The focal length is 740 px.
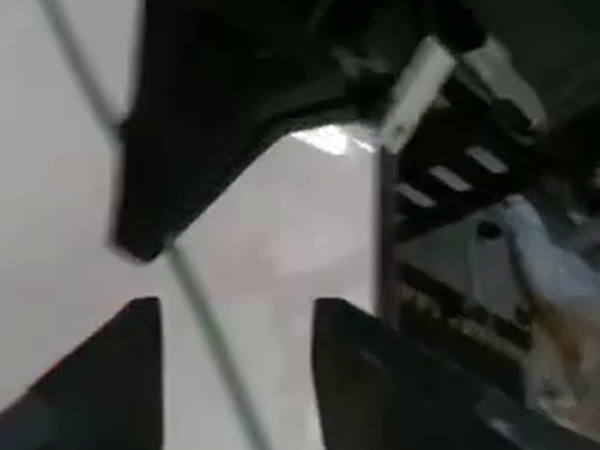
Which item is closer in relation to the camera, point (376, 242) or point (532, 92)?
point (532, 92)

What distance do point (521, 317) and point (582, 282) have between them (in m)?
0.198

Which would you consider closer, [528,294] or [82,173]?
[82,173]

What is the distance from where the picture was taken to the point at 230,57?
0.184m

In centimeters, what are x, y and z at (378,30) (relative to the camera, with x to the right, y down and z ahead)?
(2.0, -5.1, 19.8)

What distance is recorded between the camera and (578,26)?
187 mm

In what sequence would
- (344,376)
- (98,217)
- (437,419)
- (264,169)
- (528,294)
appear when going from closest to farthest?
(437,419) < (344,376) < (98,217) < (264,169) < (528,294)

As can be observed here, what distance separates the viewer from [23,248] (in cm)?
32.7

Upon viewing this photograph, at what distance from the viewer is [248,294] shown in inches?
16.54

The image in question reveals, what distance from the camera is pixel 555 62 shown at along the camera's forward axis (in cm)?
18.8

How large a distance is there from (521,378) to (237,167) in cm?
216.4

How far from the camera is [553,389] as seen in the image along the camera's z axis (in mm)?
2281

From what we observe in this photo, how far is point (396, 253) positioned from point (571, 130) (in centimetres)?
30.0

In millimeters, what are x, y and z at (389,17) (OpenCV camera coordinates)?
(22, -54, 197)

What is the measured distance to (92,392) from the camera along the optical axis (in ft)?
0.240

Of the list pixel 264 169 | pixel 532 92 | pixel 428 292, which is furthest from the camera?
pixel 428 292

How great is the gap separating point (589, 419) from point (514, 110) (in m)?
2.190

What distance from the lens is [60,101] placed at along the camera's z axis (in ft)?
1.229

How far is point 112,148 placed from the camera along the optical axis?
38.7 cm

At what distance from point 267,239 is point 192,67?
0.871 feet

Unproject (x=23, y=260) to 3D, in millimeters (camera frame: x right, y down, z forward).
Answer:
(-127, 16, 325)

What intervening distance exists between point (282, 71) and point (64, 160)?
21.2 cm

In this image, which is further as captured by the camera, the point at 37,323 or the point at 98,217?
the point at 98,217
